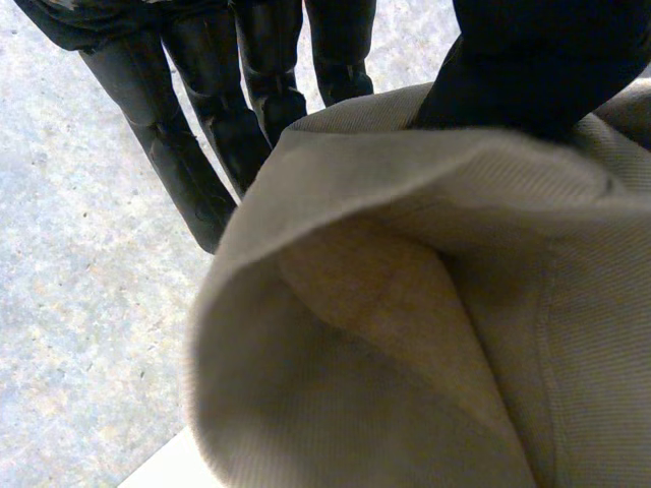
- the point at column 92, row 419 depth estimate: 0.52 metres.
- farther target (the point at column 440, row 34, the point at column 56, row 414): The point at column 440, row 34.
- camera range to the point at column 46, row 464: 0.50 metres.
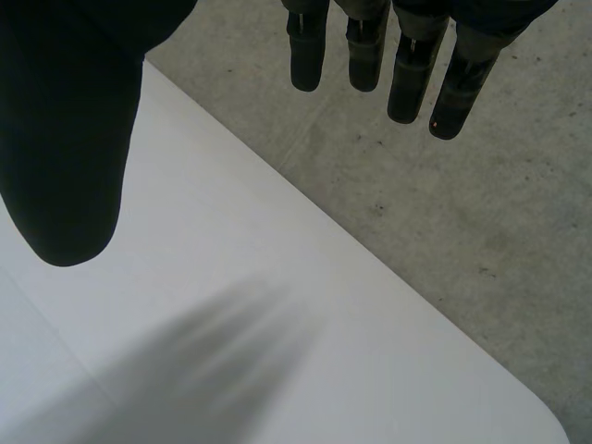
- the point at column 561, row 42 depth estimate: 0.53 metres.
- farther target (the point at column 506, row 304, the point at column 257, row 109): The point at column 257, row 109.
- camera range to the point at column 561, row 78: 0.54 metres.
